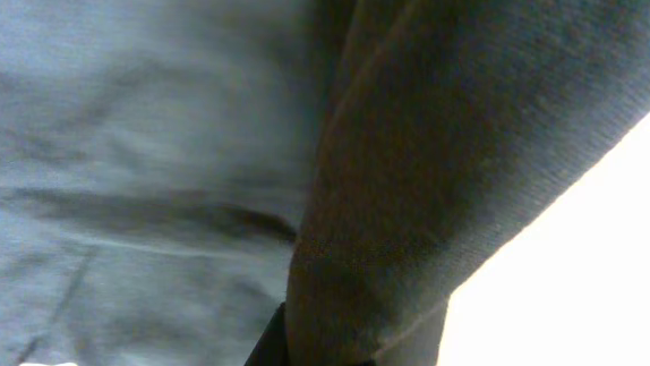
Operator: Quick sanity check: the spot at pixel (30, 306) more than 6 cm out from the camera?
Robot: Yes.
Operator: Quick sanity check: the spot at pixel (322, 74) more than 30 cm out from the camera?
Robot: No.
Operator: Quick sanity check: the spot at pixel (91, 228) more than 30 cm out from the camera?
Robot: No.
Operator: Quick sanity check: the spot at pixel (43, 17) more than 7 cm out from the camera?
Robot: Yes.
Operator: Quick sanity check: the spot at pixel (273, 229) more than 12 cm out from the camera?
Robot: Yes.
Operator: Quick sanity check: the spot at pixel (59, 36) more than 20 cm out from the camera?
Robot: No.
